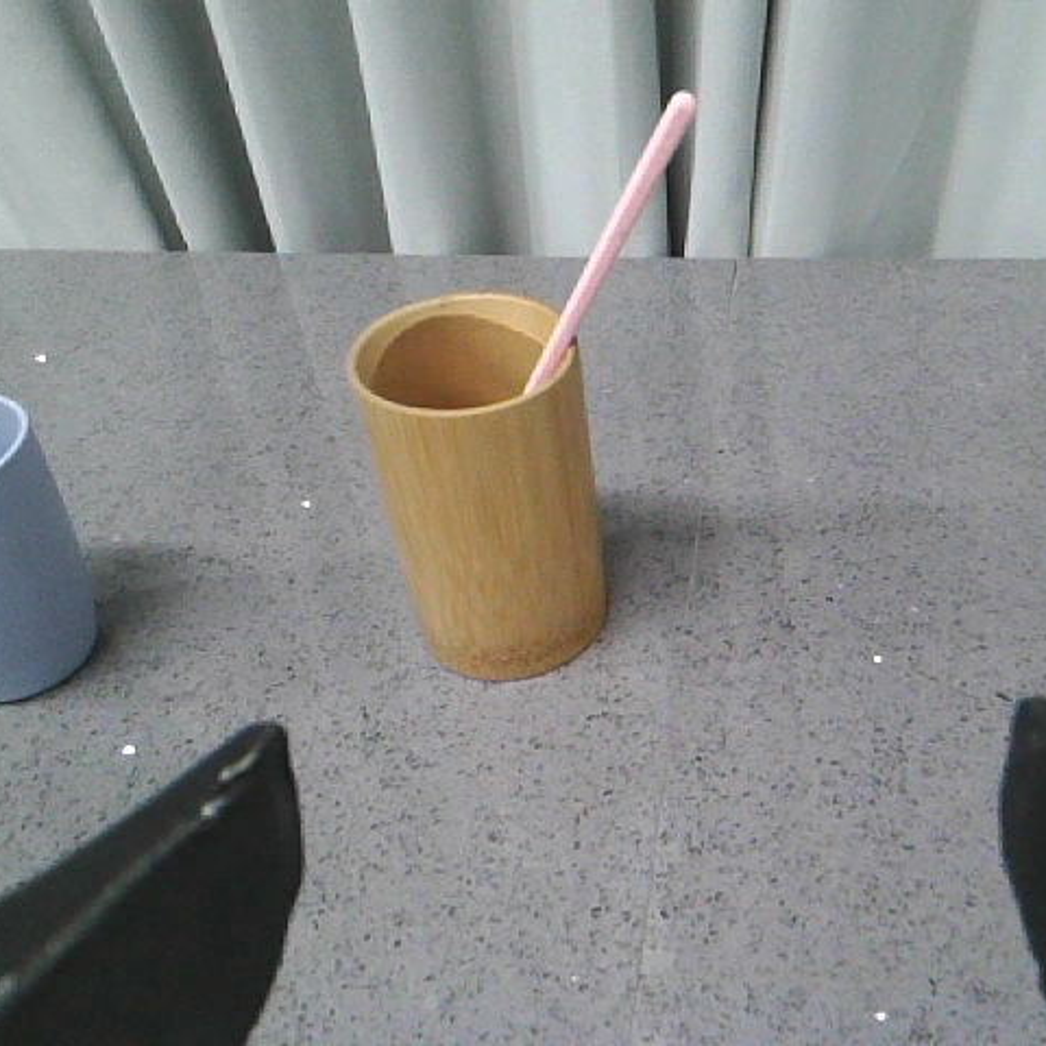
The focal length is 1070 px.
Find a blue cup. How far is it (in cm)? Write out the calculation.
Location: (22, 587)
Edge pixels: (23, 410), (23, 698)
Span in pixels = 698 − 410 = 288 px
Actual span ≈ 11.4 cm
Distance = focal length × actual span ÷ span in pixels = 1070 × 11.4 ÷ 288 = 42.4 cm
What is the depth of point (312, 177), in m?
0.72
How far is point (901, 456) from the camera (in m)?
0.52
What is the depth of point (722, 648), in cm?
43.1
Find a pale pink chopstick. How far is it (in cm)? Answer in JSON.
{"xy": [661, 147], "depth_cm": 32.0}
